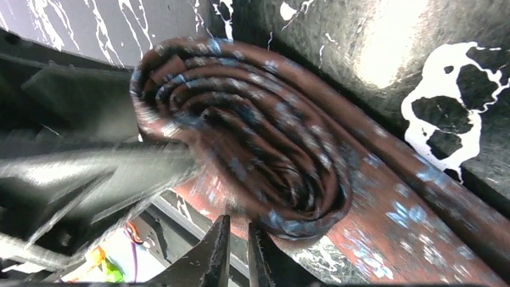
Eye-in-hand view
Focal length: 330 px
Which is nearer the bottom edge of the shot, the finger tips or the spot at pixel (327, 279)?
the spot at pixel (327, 279)
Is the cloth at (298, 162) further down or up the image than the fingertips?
up
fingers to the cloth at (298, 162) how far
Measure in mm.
41 mm
